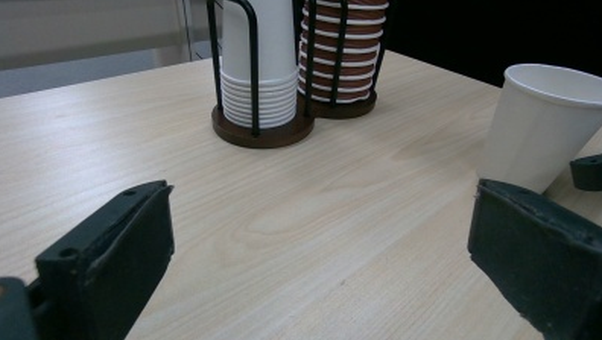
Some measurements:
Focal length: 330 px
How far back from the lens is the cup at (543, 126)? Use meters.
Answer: roughly 0.233 meters
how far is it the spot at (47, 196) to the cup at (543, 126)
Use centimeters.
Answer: roughly 36.3 centimeters
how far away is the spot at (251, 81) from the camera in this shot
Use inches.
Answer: roughly 10.8 inches
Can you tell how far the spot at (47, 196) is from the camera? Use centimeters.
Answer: roughly 24.0 centimeters
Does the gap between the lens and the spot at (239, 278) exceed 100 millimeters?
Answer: yes
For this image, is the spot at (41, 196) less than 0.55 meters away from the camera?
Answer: yes
